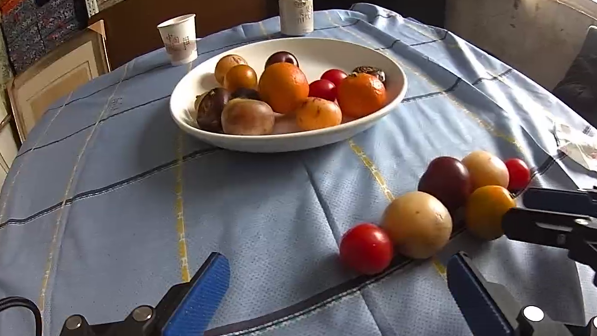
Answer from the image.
1. Tell me how wide the small glossy red tomato at [365, 248] is. Tell me briefly.
Roughly 3 cm.
2. Say which is nearer to the lens: the white plate or the yellowish fruit at [418, 223]. Tell me briefly.
The yellowish fruit sits closer.
3. Tell me the distance between the yellowish fruit at [418, 223] and the small glossy red tomato at [365, 248]. Tell me briefly.
It's about 3 cm.
